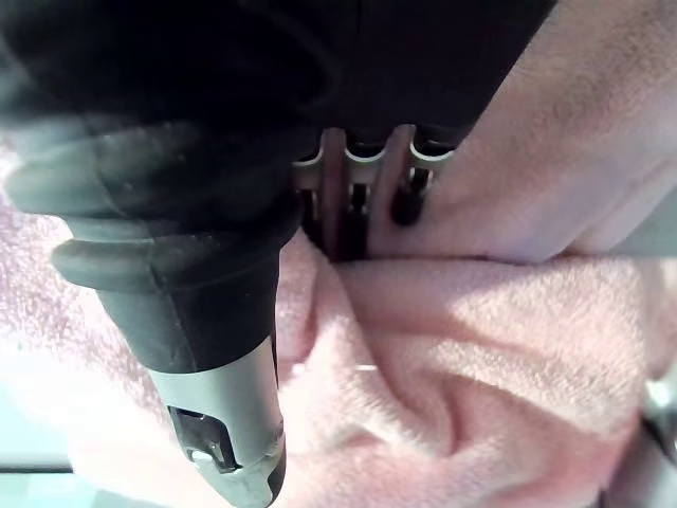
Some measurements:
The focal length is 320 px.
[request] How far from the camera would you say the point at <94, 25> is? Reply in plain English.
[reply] I'd estimate 3.2 cm.
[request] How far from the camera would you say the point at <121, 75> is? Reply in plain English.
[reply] I'd estimate 3.6 cm.
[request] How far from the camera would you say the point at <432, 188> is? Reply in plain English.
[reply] I'd estimate 11.7 cm.
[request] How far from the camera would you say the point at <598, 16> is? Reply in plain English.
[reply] I'd estimate 8.5 cm.
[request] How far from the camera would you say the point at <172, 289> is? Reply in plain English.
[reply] I'd estimate 5.7 cm.
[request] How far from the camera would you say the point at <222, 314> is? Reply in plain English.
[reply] I'd estimate 6.2 cm.
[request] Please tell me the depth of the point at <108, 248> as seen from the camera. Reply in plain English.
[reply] Roughly 5.4 cm.
